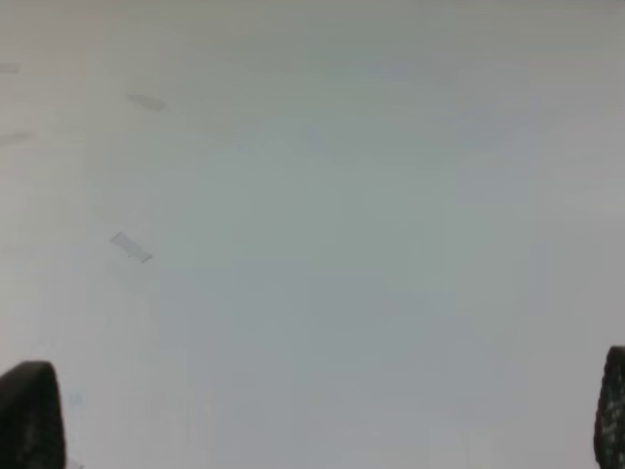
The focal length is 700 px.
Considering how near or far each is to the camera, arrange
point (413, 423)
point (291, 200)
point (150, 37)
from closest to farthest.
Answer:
point (413, 423)
point (291, 200)
point (150, 37)

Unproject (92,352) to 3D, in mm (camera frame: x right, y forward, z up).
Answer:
(-128, 414, -69)

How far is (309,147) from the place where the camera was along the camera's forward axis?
52.6 cm

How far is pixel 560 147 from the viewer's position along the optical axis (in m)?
0.53

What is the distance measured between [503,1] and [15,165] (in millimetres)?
445

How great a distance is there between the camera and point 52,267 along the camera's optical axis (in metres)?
0.45

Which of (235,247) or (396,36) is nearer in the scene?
(235,247)

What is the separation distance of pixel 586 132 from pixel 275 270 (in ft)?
0.88

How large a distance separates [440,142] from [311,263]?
152mm

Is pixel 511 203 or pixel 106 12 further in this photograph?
pixel 106 12

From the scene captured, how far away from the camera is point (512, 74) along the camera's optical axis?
22.99 inches

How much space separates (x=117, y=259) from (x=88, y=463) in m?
0.13

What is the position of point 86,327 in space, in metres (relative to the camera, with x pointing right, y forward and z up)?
(-0.136, 0.425, -0.056)

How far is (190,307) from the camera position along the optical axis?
434mm

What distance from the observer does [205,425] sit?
1.271 feet

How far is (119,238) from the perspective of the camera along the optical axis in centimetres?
46.7

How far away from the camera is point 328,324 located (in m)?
0.43

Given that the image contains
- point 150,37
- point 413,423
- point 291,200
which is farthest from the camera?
point 150,37

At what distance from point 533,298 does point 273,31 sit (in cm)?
32.6

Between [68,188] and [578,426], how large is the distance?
359 mm

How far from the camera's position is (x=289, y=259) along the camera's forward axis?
45.9cm

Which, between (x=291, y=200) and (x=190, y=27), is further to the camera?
(x=190, y=27)

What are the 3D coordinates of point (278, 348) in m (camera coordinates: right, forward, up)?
(-0.020, 0.418, -0.067)
